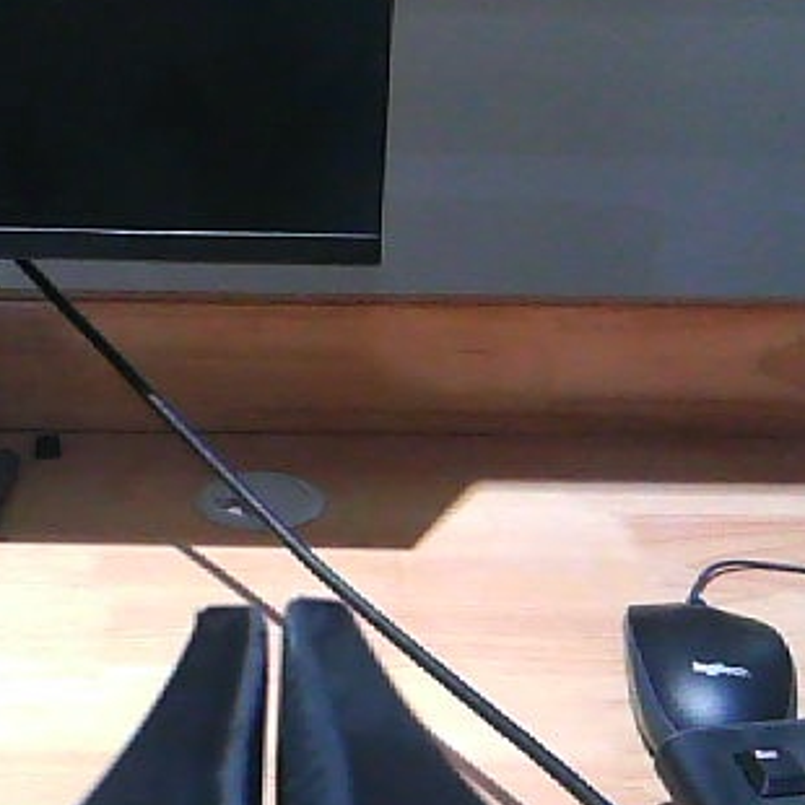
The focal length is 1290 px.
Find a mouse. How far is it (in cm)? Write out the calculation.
Pixel: (705, 666)
Endpoints: (628, 682), (782, 644)
Apparent span = √((782 − 628)² + (682 − 644)²) = 159 px
True span ≈ 6.0 cm
Depth = focal length × true span / apparent span = 1290 × 6.0 / 159 = 48.7 cm
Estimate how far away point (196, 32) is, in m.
0.519
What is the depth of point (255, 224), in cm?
54.4
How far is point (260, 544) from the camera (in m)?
0.641
